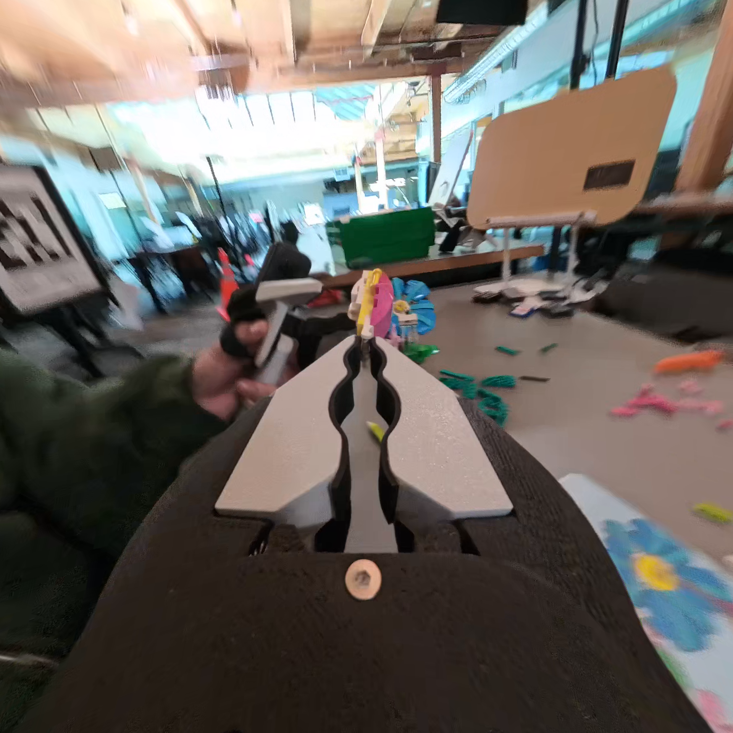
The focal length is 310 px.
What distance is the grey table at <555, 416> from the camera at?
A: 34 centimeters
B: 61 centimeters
A
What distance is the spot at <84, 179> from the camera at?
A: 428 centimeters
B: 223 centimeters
A
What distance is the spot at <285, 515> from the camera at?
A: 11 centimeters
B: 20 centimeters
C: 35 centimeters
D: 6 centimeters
D
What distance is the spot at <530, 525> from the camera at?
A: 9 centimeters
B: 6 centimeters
B
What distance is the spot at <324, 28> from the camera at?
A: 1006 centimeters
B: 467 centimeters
B
